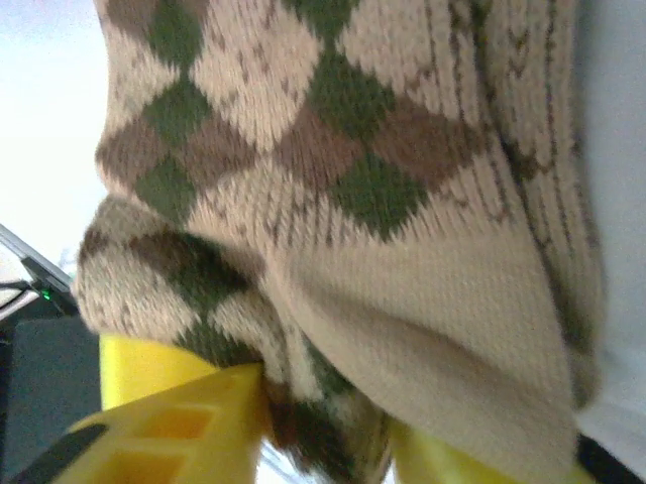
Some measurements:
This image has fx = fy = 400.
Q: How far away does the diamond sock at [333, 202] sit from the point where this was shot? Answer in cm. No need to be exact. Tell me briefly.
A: In this image, the depth of the diamond sock at [333, 202] is roughly 7 centimeters.
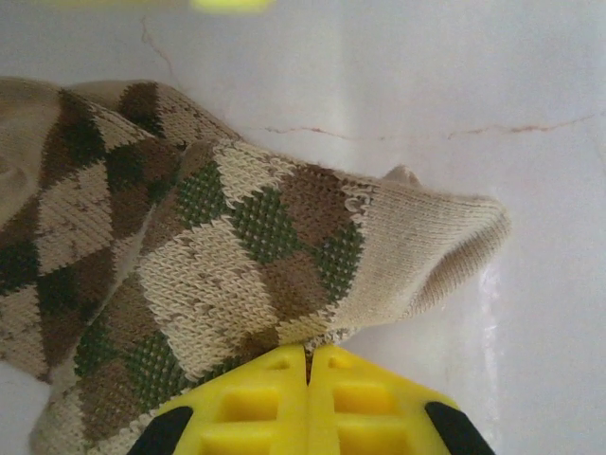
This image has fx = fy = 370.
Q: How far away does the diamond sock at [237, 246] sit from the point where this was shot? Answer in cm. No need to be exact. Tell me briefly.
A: In this image, the depth of the diamond sock at [237, 246] is roughly 7 centimeters.
